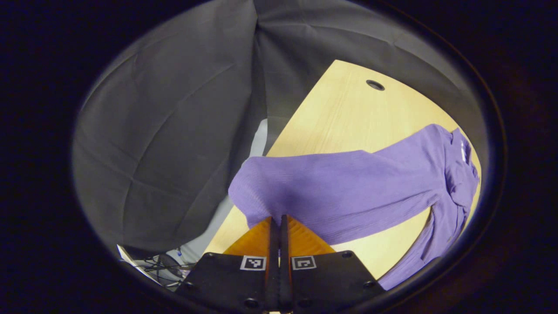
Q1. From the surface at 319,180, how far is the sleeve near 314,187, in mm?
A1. ~13 mm

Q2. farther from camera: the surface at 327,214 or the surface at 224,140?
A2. the surface at 224,140

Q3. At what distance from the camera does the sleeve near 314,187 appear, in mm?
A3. ~170 mm

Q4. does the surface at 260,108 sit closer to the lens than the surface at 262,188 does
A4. nope

